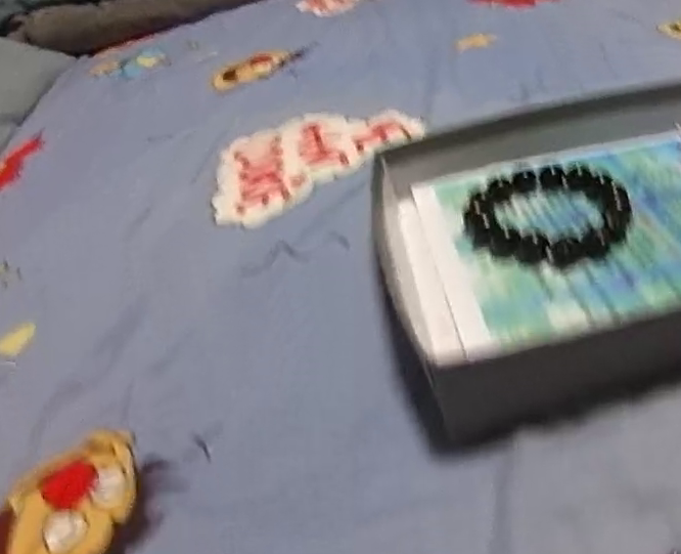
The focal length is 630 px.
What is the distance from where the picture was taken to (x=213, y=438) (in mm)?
243

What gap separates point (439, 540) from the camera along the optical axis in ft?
0.574

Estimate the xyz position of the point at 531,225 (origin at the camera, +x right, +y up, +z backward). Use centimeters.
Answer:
(9.3, 2.7, -30.2)

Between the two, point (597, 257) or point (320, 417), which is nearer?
point (320, 417)

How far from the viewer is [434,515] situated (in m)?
0.183

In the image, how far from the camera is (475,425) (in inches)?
7.94

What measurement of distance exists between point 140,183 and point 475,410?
0.371 meters

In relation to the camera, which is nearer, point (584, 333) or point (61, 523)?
point (584, 333)

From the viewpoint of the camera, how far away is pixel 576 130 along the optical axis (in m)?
0.342

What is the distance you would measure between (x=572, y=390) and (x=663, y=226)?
125 millimetres

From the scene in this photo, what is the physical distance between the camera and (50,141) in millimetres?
665

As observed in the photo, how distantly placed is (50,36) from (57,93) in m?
0.324

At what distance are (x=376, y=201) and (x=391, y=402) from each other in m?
0.111

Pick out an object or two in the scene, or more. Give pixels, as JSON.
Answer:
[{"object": "black bead bracelet", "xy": [548, 218]}]

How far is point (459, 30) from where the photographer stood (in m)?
0.645

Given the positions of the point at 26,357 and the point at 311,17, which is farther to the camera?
the point at 311,17

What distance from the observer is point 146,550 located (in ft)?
0.641

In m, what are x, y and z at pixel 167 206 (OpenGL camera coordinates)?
(-0.123, 0.052, -0.431)
